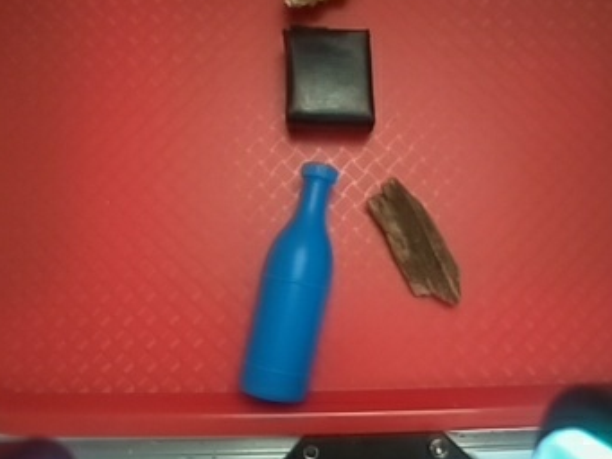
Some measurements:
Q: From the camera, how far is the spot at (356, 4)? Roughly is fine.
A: about 13 in
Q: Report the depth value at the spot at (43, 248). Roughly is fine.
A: about 12 in
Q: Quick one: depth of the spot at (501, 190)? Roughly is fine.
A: about 12 in
